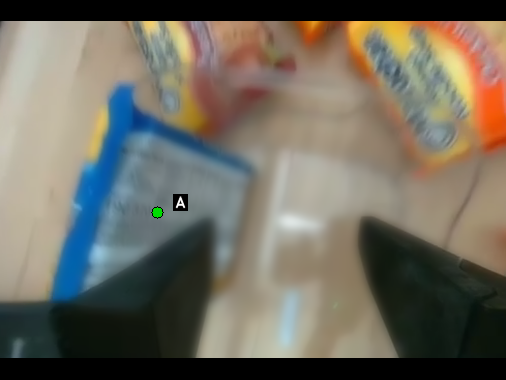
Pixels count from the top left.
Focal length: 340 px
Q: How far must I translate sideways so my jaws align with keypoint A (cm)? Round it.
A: left 6 centimeters
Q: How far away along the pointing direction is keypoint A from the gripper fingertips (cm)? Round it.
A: 5 centimeters
